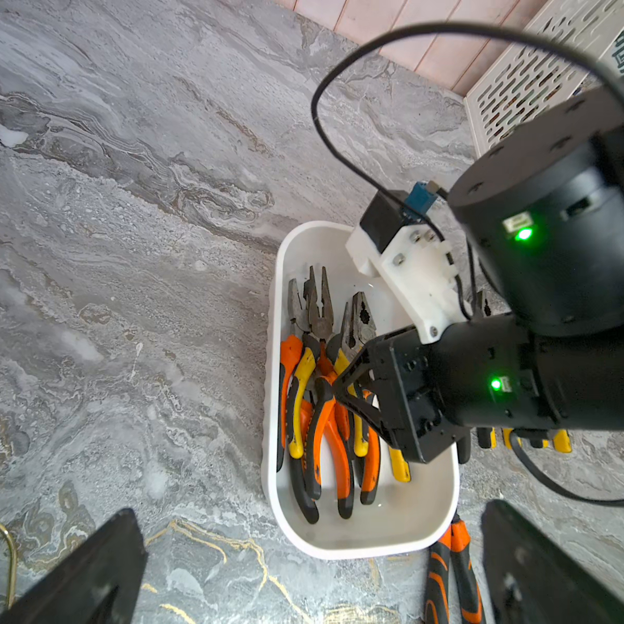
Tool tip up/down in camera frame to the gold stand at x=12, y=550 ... down
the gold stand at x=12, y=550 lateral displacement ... left by 19.1 centimeters
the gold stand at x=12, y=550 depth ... 22.2 centimeters
